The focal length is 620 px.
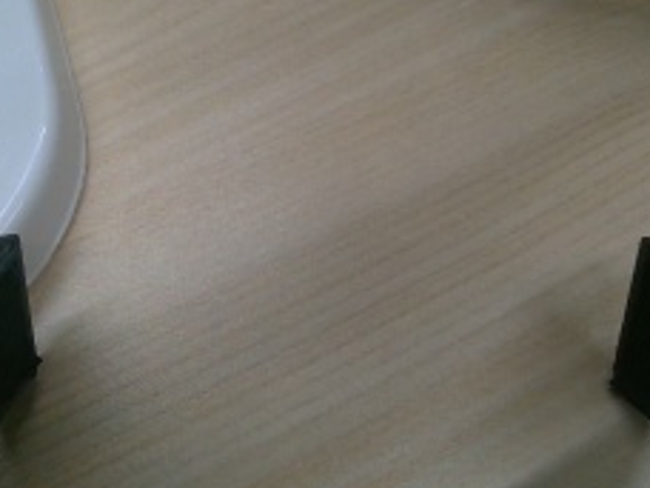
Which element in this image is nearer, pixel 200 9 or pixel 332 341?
pixel 332 341

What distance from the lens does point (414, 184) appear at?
0.373ft

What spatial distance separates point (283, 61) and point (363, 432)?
7.3 cm

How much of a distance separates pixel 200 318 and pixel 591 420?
0.062 metres

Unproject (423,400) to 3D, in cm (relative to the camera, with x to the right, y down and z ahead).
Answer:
(1.5, 2.4, 9.7)

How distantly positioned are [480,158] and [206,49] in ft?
0.191

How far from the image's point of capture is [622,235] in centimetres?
11.2

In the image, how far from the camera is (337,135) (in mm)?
117

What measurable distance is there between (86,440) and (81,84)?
6.8cm

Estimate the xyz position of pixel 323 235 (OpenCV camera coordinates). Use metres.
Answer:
(-0.001, -0.002, 0.108)

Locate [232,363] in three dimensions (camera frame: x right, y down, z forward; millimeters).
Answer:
(-15, 19, 97)

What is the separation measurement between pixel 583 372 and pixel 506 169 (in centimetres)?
3.8

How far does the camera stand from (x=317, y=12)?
0.426 feet

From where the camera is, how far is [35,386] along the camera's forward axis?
9.3cm

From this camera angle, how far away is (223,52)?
12.4 cm

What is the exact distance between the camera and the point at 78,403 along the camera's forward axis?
9.2cm

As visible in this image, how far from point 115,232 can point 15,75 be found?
0.033 m

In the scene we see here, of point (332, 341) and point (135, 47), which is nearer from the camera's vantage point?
point (332, 341)

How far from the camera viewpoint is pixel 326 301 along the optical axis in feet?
0.337

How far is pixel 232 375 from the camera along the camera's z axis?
9.6cm

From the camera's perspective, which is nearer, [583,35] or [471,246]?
[471,246]
